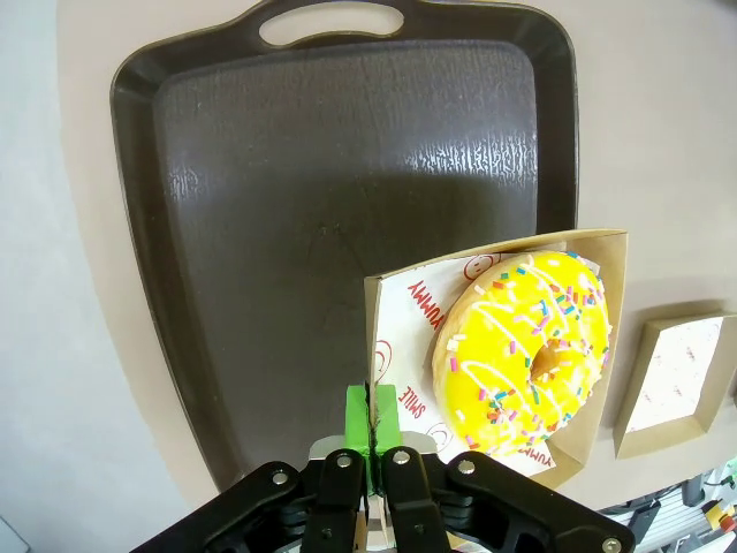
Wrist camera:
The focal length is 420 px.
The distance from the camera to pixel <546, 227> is 25.9 cm.
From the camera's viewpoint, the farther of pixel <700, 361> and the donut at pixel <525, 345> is pixel <700, 361>.
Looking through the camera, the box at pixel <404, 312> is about 14.6 cm away.
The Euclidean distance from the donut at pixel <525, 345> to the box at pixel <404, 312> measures 4.9 cm.
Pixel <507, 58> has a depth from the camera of 22.5 cm.
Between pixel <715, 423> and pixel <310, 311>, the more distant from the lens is pixel <715, 423>.
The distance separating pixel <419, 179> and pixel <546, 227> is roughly 9.1 cm.
